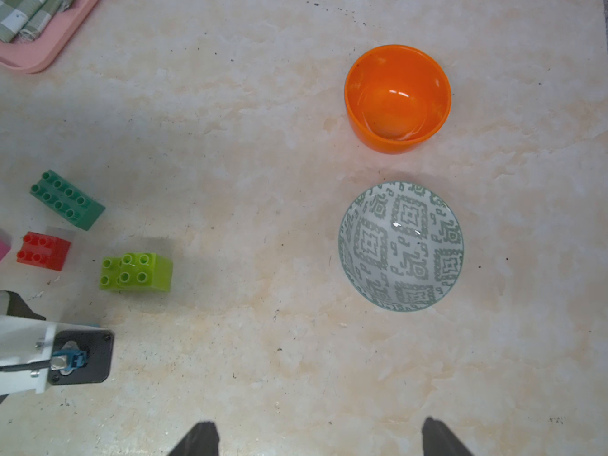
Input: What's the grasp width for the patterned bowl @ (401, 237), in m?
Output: The patterned bowl @ (401, 237): about 0.114 m.
